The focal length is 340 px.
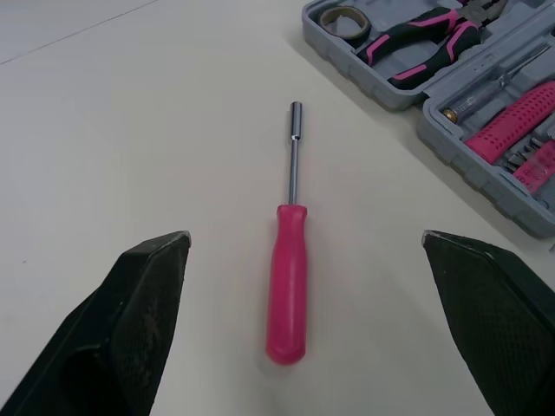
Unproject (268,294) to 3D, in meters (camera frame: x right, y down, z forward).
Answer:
(-0.006, 0.048, 0.190)

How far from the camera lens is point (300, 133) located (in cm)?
23.6

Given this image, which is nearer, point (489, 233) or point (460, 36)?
point (489, 233)

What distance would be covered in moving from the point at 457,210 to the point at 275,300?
132 millimetres

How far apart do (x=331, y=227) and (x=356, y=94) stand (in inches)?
4.47

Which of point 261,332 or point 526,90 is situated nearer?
point 261,332

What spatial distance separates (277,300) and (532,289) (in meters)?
0.124

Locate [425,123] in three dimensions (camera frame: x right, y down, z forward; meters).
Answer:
(0.098, -0.057, 0.226)

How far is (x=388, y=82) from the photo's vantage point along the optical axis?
237mm

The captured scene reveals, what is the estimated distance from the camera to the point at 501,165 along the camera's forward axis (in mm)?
218

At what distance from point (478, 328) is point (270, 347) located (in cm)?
10.9

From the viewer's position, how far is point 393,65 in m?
0.264

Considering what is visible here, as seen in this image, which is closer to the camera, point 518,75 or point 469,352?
point 469,352

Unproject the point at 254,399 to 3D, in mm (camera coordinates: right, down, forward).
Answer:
(-12, 94, 166)

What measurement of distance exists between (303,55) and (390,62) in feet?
0.226

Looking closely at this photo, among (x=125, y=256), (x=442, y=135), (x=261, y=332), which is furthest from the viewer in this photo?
(x=442, y=135)

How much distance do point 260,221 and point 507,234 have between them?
0.506 ft

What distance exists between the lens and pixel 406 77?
240mm

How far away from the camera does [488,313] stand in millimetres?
71

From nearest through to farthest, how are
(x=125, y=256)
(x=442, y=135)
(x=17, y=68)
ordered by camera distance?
(x=125, y=256) < (x=442, y=135) < (x=17, y=68)

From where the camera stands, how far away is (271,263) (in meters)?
0.189

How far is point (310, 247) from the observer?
0.667 feet

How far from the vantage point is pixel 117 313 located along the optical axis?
0.059m
